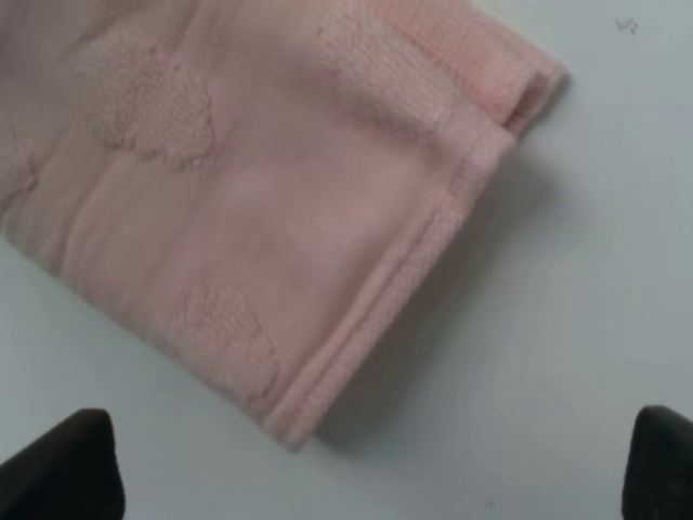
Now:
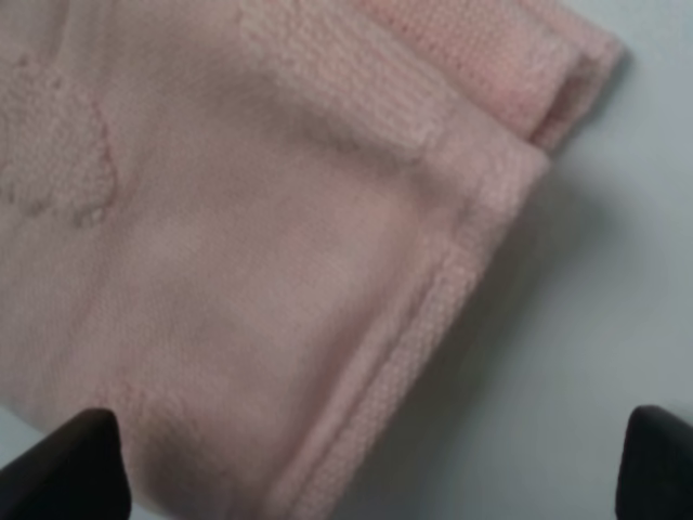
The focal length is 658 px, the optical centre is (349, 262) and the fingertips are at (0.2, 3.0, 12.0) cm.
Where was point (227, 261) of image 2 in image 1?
[289, 200]
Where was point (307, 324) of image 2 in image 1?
[344, 245]
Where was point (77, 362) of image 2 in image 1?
[169, 270]
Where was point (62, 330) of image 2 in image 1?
[160, 245]
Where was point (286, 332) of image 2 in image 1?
[328, 250]
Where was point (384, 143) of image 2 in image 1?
[411, 119]
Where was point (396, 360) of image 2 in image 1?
[404, 273]
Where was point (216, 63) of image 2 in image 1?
[299, 61]
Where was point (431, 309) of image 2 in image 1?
[431, 238]
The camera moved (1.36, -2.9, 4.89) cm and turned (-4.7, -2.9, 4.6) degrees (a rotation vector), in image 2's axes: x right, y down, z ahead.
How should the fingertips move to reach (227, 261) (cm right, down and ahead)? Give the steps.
Same point in image 1: (289, 200)
Lens distortion: small
With the camera's turn undone = (289, 200) rotated by (4.7, 2.9, -4.6) degrees = (315, 149)
Disparity in y = 149 - 261 = -112 px
Pixels from centre = 149 - 262 = -113 px
Depth = (focal length * move down - pixels from centre * move ahead) / disparity = (658 * (-2.9) - (-113) * 4.89) / (-112) = (-1908.2 - (-552.57)) / (-112) = -1355.63 / (-112) = 12.1 cm
Right of the camera = (x - centre x) * depth / focal length = (227 - 349) * 12.1 / 658 = -2.2 cm
Down from the camera = (y - centre y) * depth / focal length = (261 - 262) * 12.1 / 658 = 0.0 cm
Offset = (right, down, depth) - fingertips = (-2.2, 0.0, 12.1) - (0.2, 3.0, 12.0) = (-2.4, -3.0, 0.1) cm
Between the fingers? no
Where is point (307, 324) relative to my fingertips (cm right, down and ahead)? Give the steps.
Same point in image 1: (344, 245)
Lens distortion: small
With the camera's turn undone = (344, 245) rotated by (4.7, 2.9, -4.6) degrees = (374, 190)
Disparity in y = 190 - 324 = -134 px
Pixels from centre = 190 - 262 = -72 px
Depth = (focal length * move down - pixels from centre * move ahead) / disparity = (658 * (-2.9) - (-72) * 4.89) / (-134) = (-1908.2 - (-352.08)) / (-134) = -1556.12 / (-134) = 11.6 cm
Right of the camera = (x - centre x) * depth / focal length = (307 - 349) * 11.6 / 658 = -0.7 cm
Down from the camera = (y - centre y) * depth / focal length = (324 - 262) * 11.6 / 658 = 1.1 cm
Offset = (right, down, depth) - fingertips = (-0.7, 1.1, 11.6) - (0.2, 3.0, 12.0) = (-0.9, -1.9, -0.4) cm
Between the fingers? no
